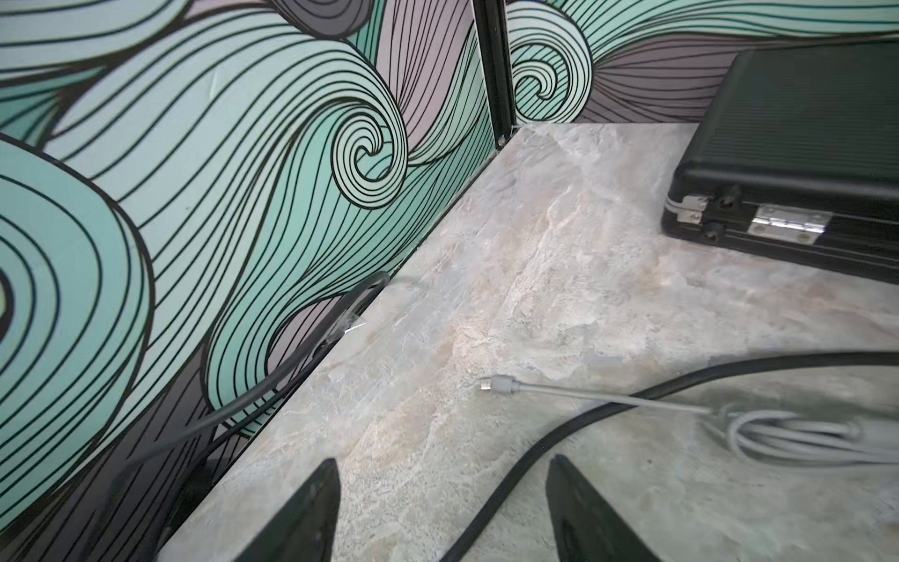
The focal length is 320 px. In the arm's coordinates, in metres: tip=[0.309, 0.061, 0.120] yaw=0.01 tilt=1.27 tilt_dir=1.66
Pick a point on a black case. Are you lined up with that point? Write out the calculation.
Black case: at (784, 186)
Spot straight below the gripper: (497, 536)
Gap right in the image ≈ 0.206 m
Gap up in the image ≈ 0.147 m
Image right, in the arm's axes = (cos(yaw), sin(yaw)) = (cos(0.01), sin(0.01)) = (1.000, 0.010)
Image up, in the arm's axes = (-sin(yaw), cos(yaw)) = (-0.010, 1.000)
Move = gap right · image right + gap up · image up = 0.206 · (1.000, 0.010) + 0.147 · (-0.010, 1.000) = (0.205, 0.149) m
Goal = tip + move = (0.309, 0.061) + (0.205, 0.149) = (0.514, 0.210) m
Distance to move = √(0.205² + 0.149²) = 0.253 m
Lined up (within 0.02 m)? 0.253 ≥ 0.02, so no
